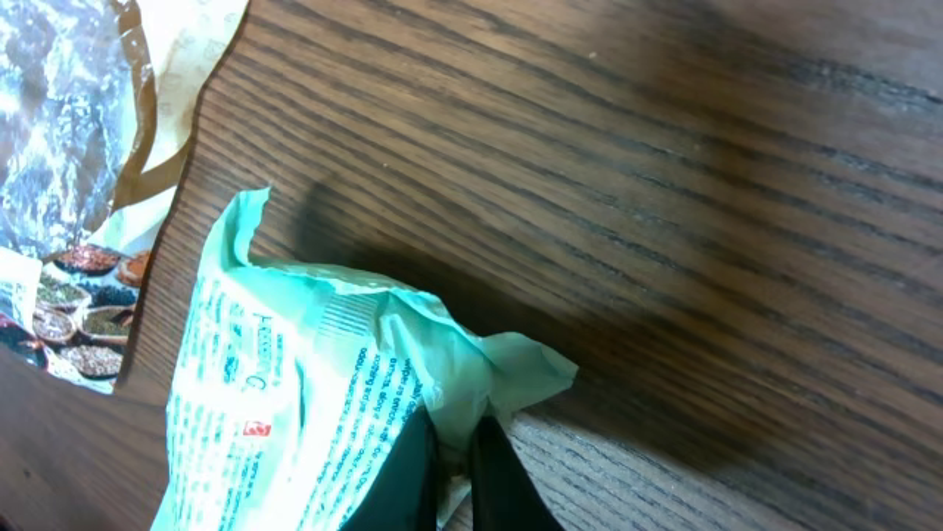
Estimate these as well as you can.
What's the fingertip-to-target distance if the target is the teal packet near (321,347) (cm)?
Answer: 3.4
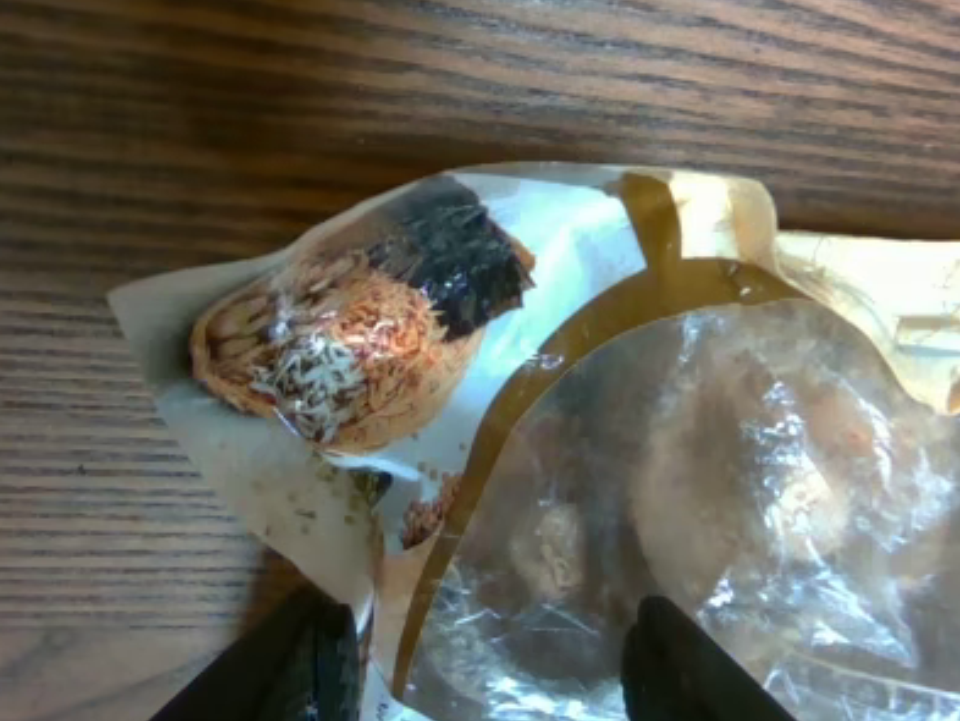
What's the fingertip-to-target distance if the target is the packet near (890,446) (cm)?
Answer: 6.2
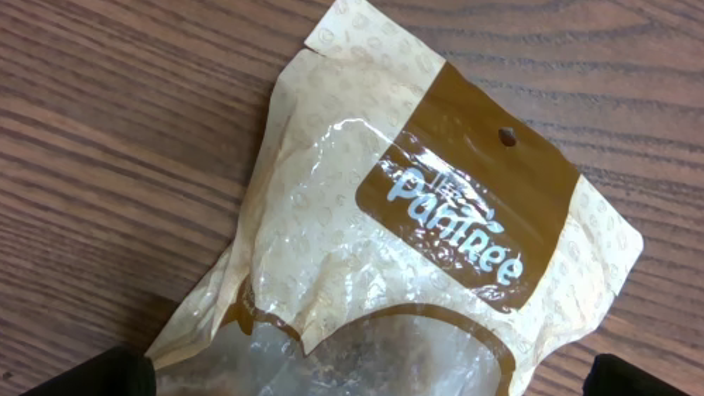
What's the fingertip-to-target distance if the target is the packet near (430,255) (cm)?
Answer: 6.4
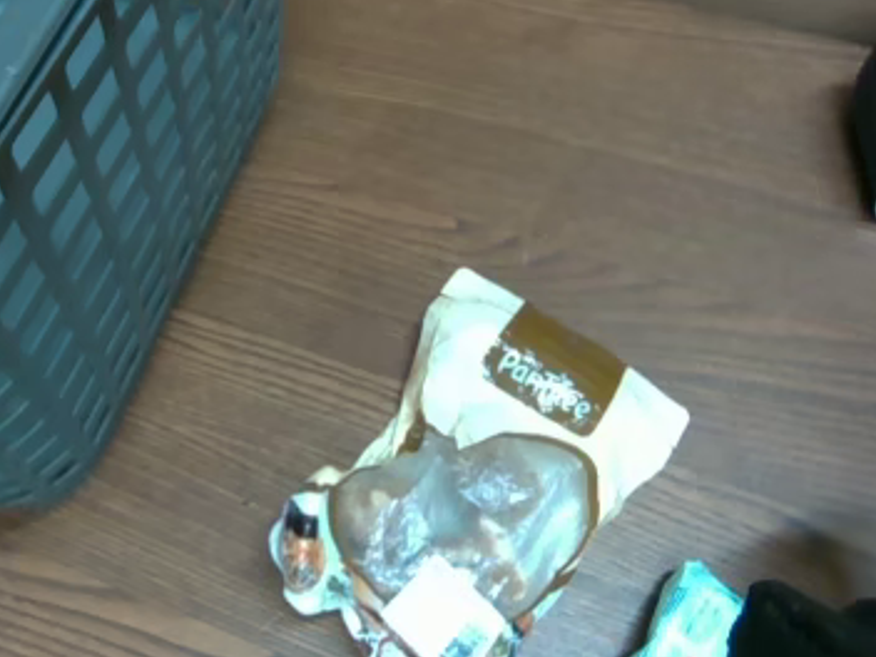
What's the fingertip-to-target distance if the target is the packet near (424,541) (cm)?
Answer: 30.1
